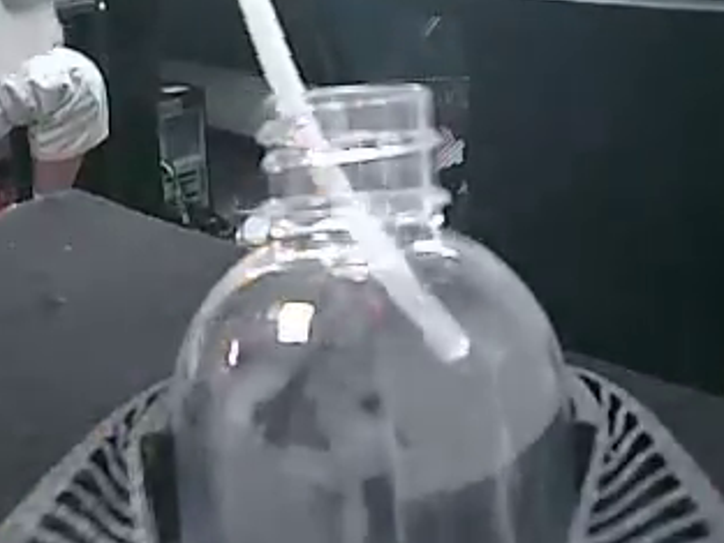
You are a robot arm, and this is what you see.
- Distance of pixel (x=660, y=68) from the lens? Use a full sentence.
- From the viewpoint of this photo, pixel (x=660, y=68) is 783 mm away.
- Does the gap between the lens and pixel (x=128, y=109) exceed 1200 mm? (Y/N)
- Y.
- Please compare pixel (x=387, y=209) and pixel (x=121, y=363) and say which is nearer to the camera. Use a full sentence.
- From the camera's viewpoint, the closer of pixel (x=387, y=209) and pixel (x=121, y=363) is pixel (x=387, y=209).
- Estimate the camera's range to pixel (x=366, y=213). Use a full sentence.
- The distance from the camera to pixel (x=366, y=213) comes out to 128 mm.
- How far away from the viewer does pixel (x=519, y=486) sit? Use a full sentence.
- Pixel (x=519, y=486) sits 127 mm from the camera.
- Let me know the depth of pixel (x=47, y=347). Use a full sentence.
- The distance from the camera to pixel (x=47, y=347) is 636 mm.
